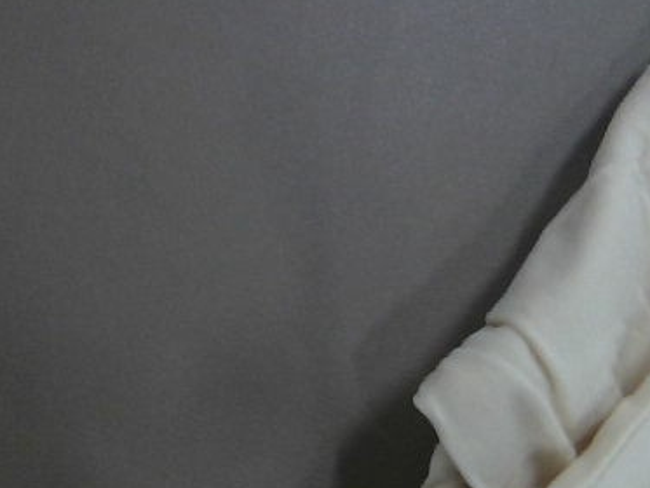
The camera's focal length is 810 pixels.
what is distance of the spot at (126, 143) to the camera
Roughly 16.3cm.
What distance separates the spot at (128, 18) from the camera?
Roughly 16.6cm.
Is the gap between the camera and the spot at (521, 194) smaller than 7.6cm? Answer yes or no.
No.
Camera distance of the spot at (614, 129)?
Roughly 19.2cm.
What depth does the camera see the spot at (354, 54) at?
Roughly 18.0cm.
Between the spot at (521, 194) and the spot at (128, 18), how far is it?
Roughly 9.5cm.
Looking at this photo, what's the depth of the spot at (262, 46)?
Roughly 17.4cm.
